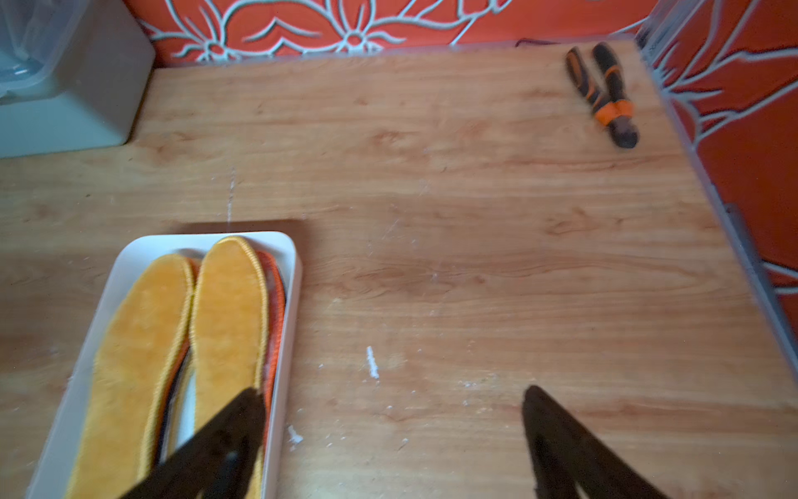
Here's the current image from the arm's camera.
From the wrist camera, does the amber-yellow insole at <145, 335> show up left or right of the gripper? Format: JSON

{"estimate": "left"}

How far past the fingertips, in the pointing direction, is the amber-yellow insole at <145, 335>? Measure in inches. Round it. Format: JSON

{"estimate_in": 5}

